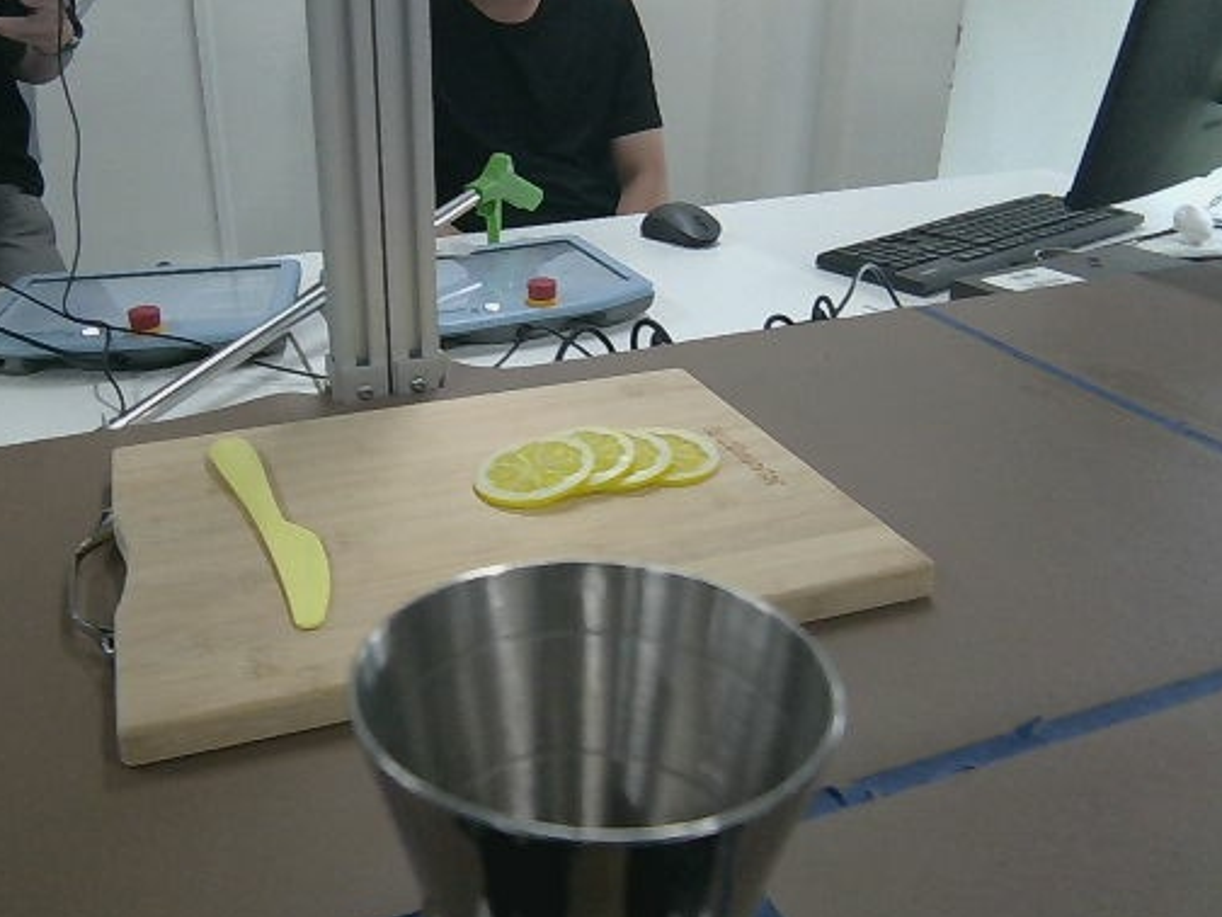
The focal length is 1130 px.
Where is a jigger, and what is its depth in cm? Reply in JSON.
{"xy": [600, 741], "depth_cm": 14.5}
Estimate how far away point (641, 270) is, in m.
1.26
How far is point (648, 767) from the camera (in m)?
0.14
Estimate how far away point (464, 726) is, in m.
0.14
